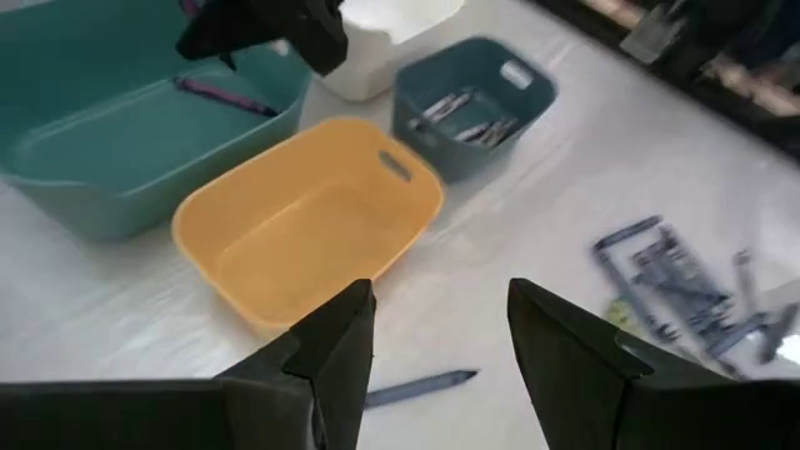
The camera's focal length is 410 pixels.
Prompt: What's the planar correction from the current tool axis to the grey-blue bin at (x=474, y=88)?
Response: You'd move 66 mm to the right and 50 mm up.

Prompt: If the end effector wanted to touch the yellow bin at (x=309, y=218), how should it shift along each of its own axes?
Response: Measured from the fingertips in the gripper's frame, the yellow bin at (x=309, y=218) lies 83 mm to the left, 43 mm down and 199 mm forward.

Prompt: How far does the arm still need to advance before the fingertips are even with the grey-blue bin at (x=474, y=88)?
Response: Roughly 367 mm.

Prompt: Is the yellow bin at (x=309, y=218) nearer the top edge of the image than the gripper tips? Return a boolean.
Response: True.

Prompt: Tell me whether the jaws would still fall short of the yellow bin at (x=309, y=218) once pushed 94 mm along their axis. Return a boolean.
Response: true

